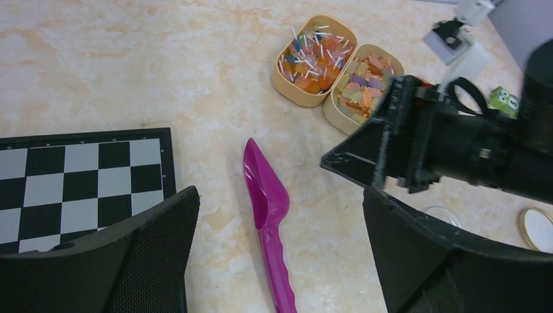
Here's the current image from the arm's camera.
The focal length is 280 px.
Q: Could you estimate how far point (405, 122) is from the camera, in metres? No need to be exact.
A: The camera is 0.24 m from point (405, 122).
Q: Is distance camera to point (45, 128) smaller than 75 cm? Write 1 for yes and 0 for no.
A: 1
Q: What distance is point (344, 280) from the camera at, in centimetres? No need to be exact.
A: Around 38 cm.
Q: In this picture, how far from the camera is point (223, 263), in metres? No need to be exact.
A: Approximately 0.35 m.
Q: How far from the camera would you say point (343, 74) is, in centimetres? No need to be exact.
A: It's roughly 49 cm from the lens.
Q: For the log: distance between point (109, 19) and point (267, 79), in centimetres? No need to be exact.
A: Around 27 cm, point to point.
